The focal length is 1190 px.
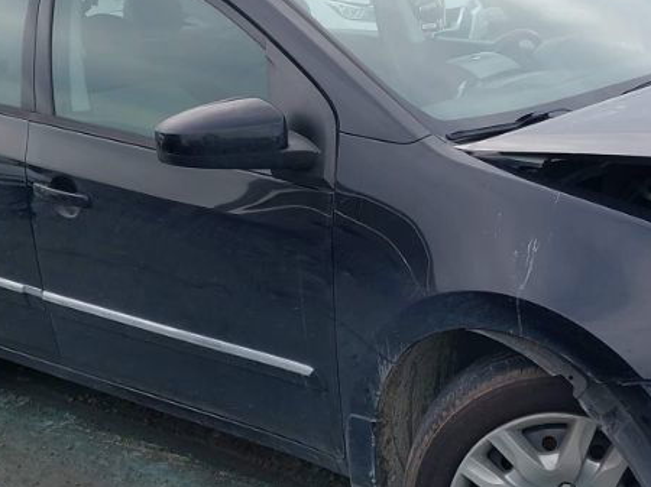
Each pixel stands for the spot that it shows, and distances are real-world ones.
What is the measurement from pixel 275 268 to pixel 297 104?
421 mm

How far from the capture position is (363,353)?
294 centimetres

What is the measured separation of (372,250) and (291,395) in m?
0.54

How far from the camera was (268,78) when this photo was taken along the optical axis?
123 inches

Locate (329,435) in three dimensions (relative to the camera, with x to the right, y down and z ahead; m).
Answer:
(0.01, 0.50, 3.13)

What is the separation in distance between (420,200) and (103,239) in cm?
114

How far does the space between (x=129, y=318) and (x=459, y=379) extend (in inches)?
45.7

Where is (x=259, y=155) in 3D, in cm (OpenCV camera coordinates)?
(-16, -21, 289)

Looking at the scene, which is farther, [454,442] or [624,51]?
[624,51]

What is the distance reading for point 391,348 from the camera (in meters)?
2.88

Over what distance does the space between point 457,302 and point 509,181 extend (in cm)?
30

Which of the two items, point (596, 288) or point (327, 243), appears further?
point (327, 243)

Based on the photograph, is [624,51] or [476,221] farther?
[624,51]

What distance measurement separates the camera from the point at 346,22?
10.5 feet

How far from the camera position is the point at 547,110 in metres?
3.08

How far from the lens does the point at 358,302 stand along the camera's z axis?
2920mm

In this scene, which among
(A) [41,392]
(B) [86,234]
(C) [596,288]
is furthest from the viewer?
(A) [41,392]

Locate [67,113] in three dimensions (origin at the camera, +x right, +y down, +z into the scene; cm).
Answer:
(-76, -39, 363)

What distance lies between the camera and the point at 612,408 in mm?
2515

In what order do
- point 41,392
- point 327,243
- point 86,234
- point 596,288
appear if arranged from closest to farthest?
point 596,288 → point 327,243 → point 86,234 → point 41,392

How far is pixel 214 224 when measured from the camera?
10.5ft

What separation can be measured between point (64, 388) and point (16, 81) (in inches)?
54.1

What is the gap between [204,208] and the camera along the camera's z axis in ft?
10.5
